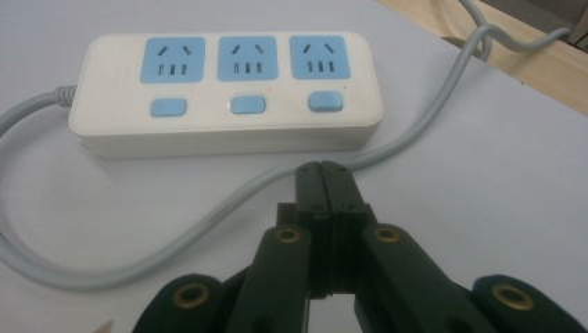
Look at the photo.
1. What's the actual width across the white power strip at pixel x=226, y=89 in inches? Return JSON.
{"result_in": 2.9}
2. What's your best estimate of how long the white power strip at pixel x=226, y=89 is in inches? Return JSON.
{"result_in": 6.5}
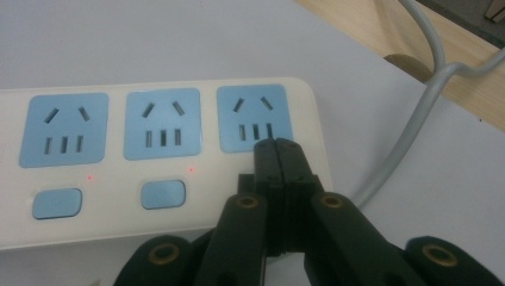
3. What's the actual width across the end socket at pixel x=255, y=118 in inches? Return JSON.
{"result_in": 1.4}
